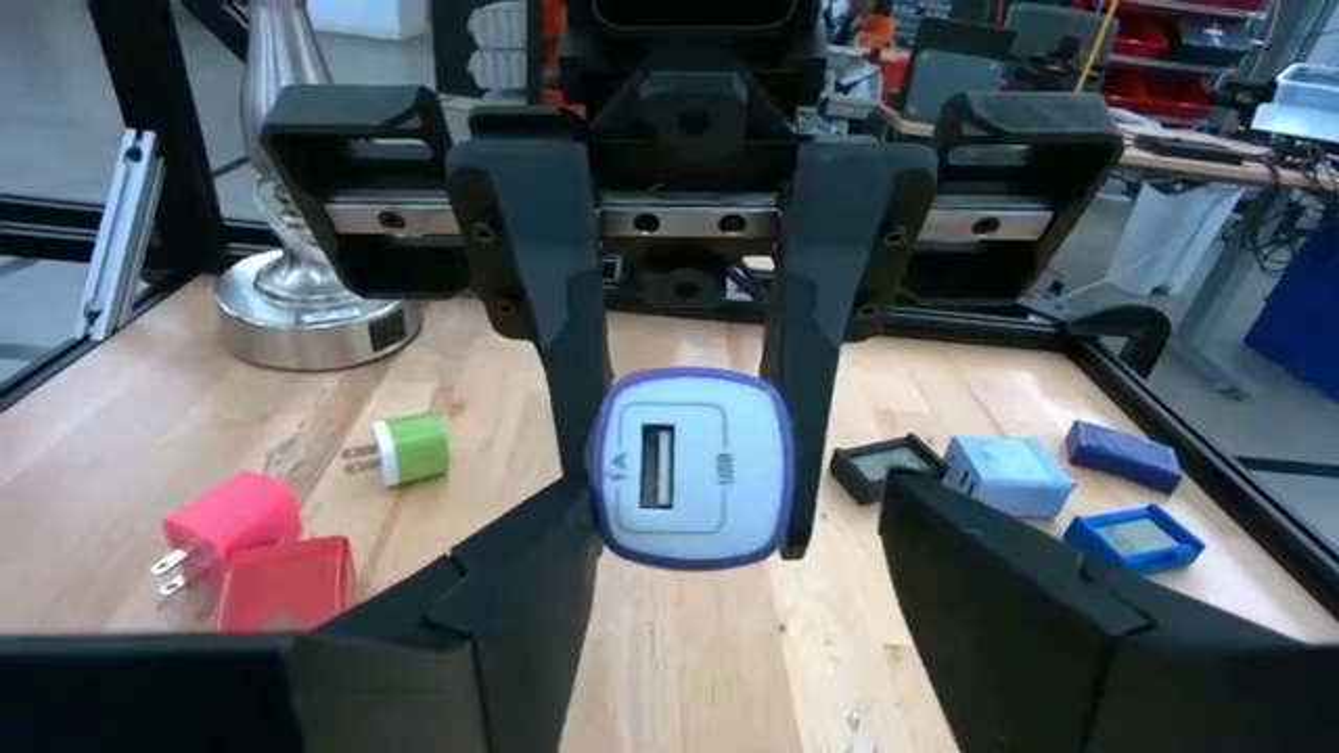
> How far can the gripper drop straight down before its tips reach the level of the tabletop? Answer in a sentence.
The drop is 17.4 centimeters.
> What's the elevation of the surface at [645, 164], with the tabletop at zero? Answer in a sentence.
Its height is 20.4 centimeters.
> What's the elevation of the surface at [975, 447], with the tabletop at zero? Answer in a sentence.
Its height is 2.6 centimeters.
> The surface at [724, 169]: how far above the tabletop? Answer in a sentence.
Its height is 20.5 centimeters.
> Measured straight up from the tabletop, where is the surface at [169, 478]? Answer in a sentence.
Its height is 0.0 centimeters.
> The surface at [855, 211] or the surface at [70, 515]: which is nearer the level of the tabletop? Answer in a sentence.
The surface at [70, 515] is lower.
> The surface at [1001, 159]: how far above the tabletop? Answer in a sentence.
Its height is 21.4 centimeters.
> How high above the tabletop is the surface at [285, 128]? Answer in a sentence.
Its height is 20.4 centimeters.
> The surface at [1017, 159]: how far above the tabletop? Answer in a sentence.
It's 21.5 centimeters up.
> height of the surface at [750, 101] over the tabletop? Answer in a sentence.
Its height is 21.9 centimeters.
